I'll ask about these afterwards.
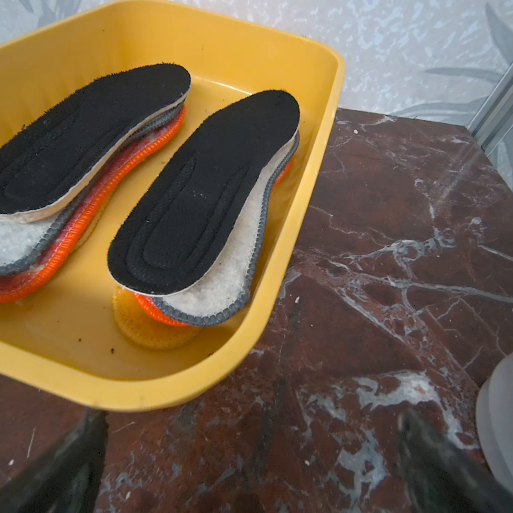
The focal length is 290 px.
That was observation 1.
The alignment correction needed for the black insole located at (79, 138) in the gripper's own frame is 12.8 cm to the left and 6.6 cm up.
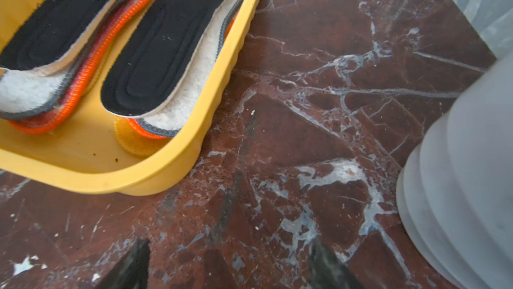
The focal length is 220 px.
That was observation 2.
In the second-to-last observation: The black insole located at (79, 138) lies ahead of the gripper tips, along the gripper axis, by 16.5 cm.
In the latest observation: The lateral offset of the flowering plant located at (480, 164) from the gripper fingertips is 10.0 cm to the right.
